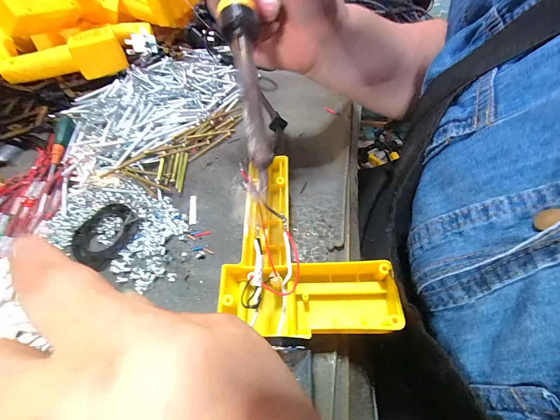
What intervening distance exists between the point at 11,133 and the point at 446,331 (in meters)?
0.491

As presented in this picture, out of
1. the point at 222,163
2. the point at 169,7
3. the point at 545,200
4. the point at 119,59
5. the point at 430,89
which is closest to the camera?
the point at 545,200

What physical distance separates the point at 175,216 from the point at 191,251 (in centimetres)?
4.1

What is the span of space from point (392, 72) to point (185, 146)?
0.227 meters

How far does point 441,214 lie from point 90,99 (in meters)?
0.432

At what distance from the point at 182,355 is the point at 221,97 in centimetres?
33.0

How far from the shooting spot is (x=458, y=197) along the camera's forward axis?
14.4 centimetres

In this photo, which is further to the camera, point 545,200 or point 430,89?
point 430,89

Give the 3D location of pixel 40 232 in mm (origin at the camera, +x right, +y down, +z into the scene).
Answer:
(-224, 21, 247)

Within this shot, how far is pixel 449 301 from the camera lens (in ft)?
0.475

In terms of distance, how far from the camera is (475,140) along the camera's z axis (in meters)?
0.144

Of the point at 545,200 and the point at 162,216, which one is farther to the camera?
the point at 162,216

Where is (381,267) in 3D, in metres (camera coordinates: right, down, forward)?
(0.068, 0.038, 0.176)

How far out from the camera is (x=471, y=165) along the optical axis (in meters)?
0.142

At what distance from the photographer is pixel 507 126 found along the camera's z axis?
13.3cm

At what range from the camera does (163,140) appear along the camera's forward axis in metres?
0.303

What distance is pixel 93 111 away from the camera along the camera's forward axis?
347 millimetres

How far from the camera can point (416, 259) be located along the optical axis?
0.163 m

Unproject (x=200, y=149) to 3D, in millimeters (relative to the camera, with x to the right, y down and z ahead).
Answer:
(-88, -67, 292)

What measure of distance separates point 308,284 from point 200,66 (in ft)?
1.166

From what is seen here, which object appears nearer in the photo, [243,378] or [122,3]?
[243,378]

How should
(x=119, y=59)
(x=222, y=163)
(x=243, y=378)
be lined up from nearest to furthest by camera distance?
(x=243, y=378) < (x=222, y=163) < (x=119, y=59)

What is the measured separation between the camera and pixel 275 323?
18.8 centimetres
